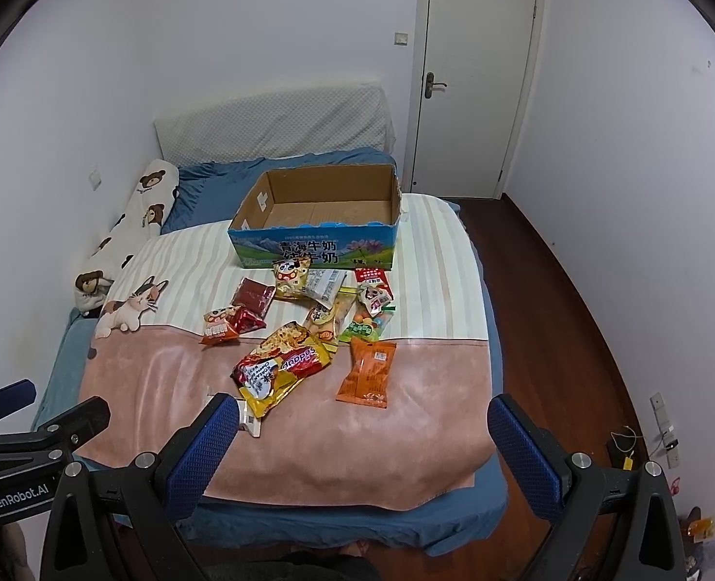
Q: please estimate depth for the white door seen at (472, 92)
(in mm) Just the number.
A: 1626
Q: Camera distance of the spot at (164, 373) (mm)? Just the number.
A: 491
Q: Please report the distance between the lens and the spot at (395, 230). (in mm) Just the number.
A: 560
